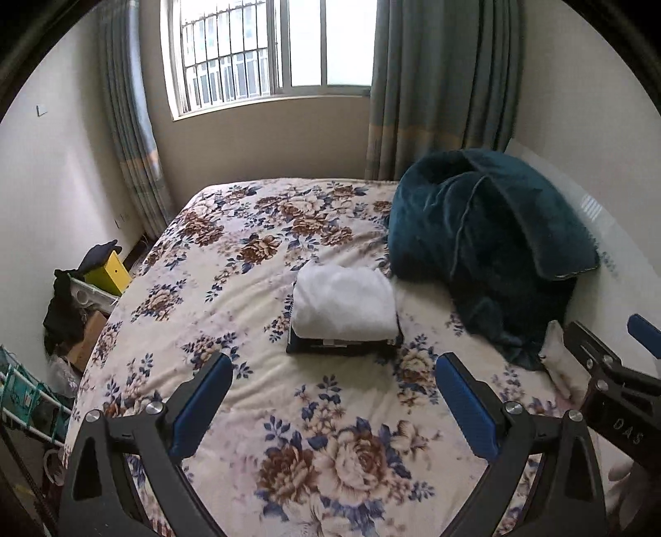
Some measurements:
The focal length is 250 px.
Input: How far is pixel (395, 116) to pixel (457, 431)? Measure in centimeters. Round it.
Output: 144 centimeters
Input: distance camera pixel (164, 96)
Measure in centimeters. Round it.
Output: 110 centimeters
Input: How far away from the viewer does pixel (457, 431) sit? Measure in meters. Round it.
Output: 0.46 meters
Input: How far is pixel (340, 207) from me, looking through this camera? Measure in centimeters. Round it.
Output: 112 centimeters
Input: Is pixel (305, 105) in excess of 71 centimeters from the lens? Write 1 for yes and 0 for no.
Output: 1
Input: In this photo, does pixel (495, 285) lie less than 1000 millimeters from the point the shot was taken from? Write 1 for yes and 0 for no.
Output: 1
